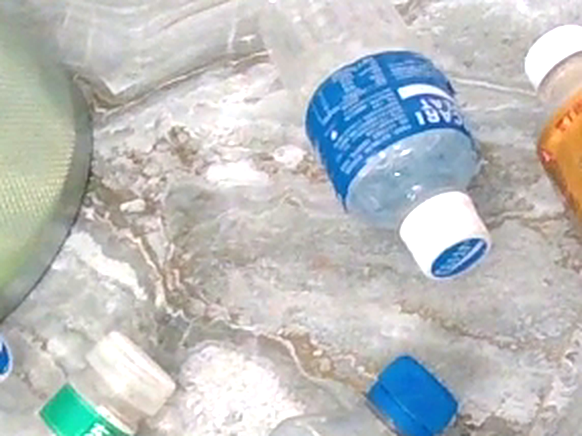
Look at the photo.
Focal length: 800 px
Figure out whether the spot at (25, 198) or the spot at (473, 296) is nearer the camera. the spot at (473, 296)
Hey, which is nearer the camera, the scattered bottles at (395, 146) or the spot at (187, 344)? the scattered bottles at (395, 146)
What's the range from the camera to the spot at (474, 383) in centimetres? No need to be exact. 31 centimetres
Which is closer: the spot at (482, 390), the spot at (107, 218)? the spot at (482, 390)
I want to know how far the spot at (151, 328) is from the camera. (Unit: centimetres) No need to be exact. 40 centimetres
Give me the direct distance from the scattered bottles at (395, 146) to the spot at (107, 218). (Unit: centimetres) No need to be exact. 20 centimetres
